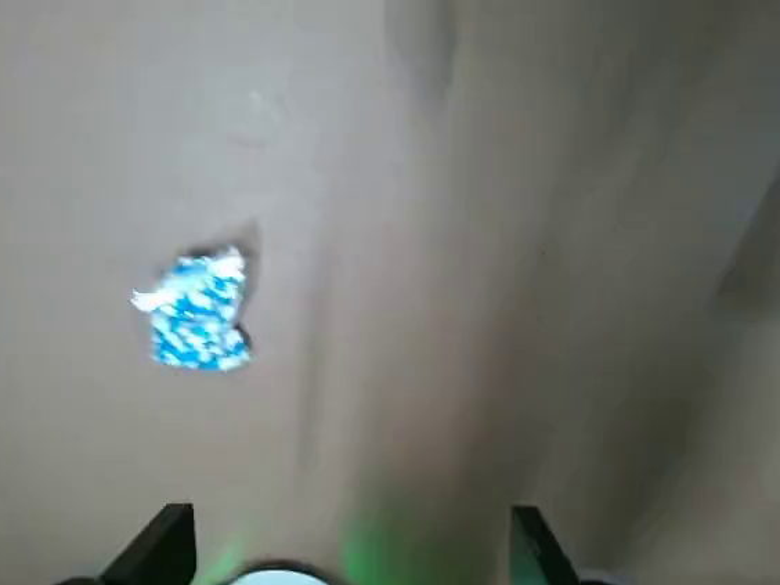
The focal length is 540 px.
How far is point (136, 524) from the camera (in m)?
0.616
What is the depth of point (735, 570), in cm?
61.3
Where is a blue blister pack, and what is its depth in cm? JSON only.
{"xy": [199, 313], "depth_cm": 44.8}
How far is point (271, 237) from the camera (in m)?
0.426
